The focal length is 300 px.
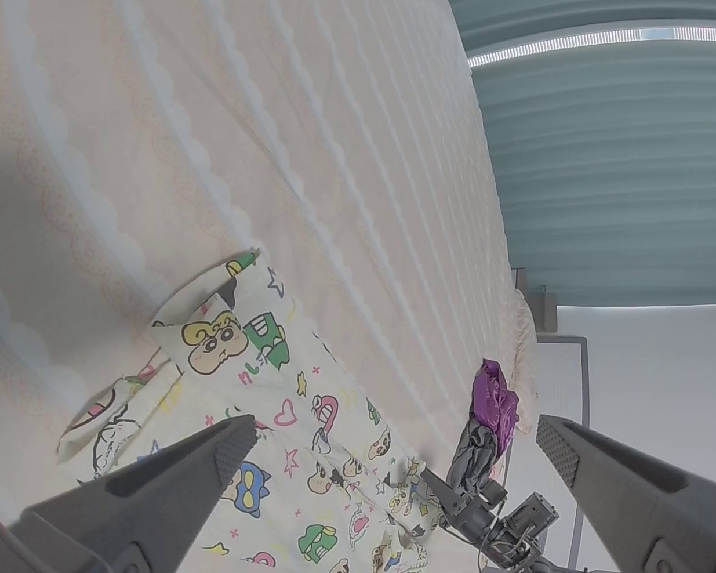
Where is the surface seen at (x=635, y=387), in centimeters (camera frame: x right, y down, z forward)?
(161.1, 62.3, 127.4)

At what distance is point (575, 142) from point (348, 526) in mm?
1712

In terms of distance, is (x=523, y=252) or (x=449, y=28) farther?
(x=523, y=252)

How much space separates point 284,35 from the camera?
24.3 centimetres

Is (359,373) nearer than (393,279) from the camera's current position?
Yes

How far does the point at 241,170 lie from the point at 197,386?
160 millimetres

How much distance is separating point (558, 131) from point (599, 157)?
0.258m

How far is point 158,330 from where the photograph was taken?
0.556 feet

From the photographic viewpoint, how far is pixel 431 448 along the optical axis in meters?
0.531

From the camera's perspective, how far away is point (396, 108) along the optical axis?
0.435 m

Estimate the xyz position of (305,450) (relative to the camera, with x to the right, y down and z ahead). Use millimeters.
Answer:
(-48, 142, 243)

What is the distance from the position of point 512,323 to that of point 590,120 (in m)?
1.098

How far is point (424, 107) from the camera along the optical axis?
21.06 inches

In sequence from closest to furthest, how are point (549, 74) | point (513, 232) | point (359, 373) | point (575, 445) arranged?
point (575, 445) < point (359, 373) < point (549, 74) < point (513, 232)

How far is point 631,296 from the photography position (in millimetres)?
1588

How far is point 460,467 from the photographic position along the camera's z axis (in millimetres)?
622

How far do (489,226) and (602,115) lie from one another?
0.887 m

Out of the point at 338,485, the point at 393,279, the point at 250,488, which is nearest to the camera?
the point at 250,488

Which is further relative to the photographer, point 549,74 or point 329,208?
point 549,74

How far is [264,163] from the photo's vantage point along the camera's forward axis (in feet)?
0.778

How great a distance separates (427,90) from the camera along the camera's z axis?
55.5 cm

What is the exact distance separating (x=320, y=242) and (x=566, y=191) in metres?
1.668

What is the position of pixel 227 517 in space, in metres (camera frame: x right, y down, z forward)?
(-0.101, 0.170, 0.184)
